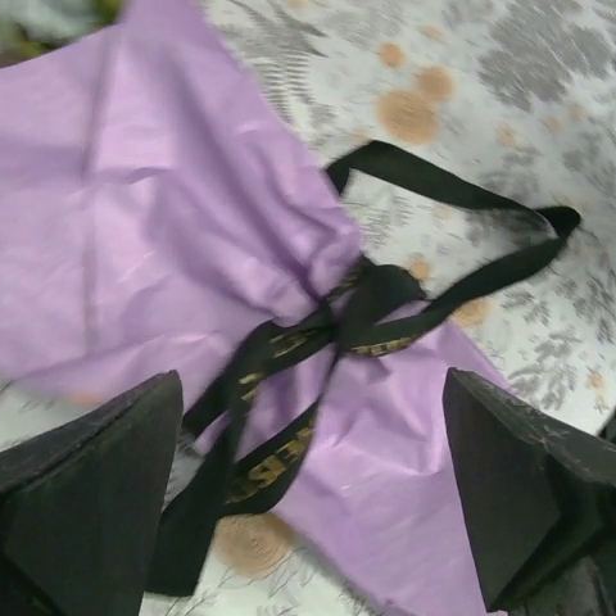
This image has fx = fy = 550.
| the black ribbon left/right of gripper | left |
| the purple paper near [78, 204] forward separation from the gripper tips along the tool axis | 5.2 inches |
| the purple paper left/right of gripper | left |
